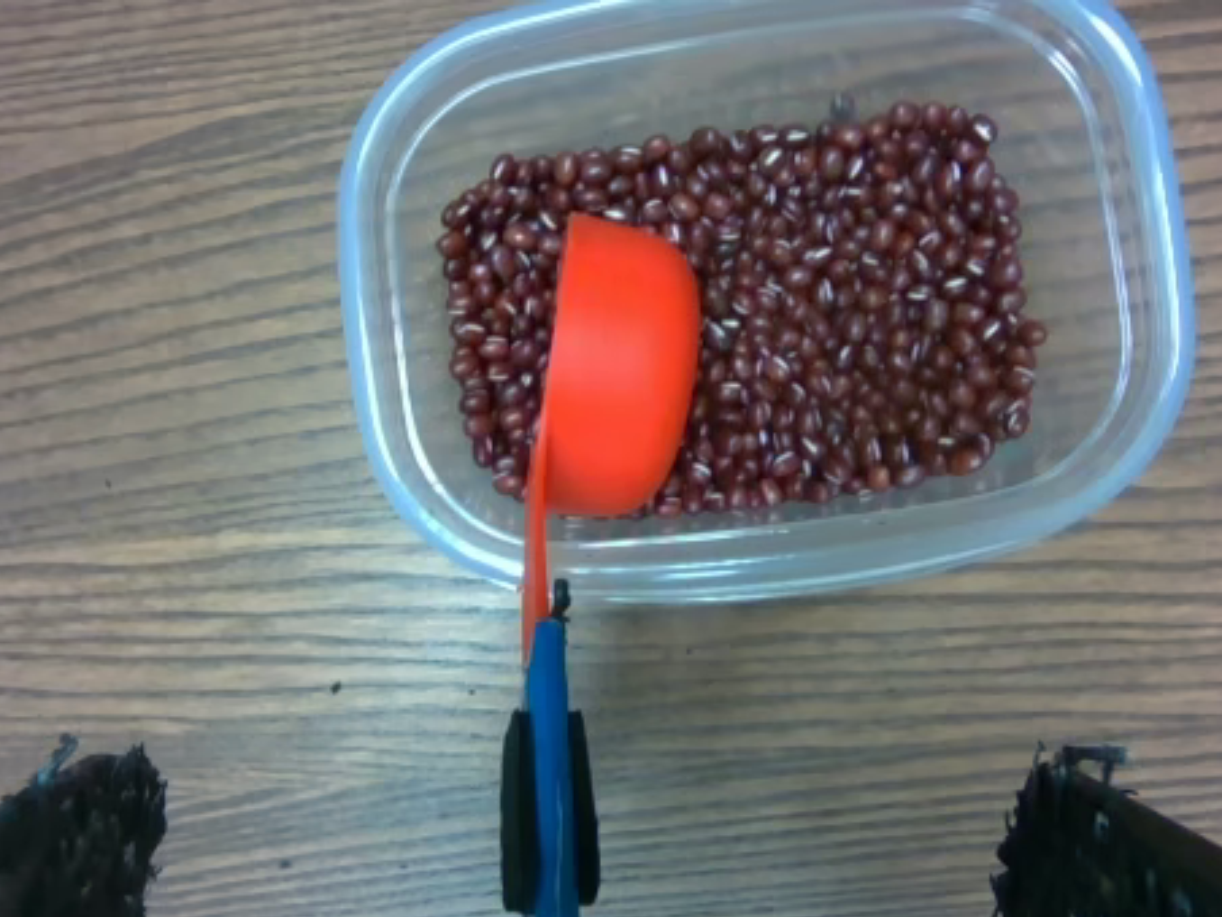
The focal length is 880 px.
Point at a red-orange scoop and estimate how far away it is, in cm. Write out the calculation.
Pixel: (628, 328)
Edges: (539, 434), (675, 454)
Span in pixels = √((675 − 539)² + (454 − 434)²) = 137 px
Real span ≈ 2.7 cm
Distance = focal length × real span / span in pixels = 880 × 2.7 / 137 = 17.3 cm
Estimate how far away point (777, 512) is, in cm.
20.9
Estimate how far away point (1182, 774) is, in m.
0.227
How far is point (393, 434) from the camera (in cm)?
17.0
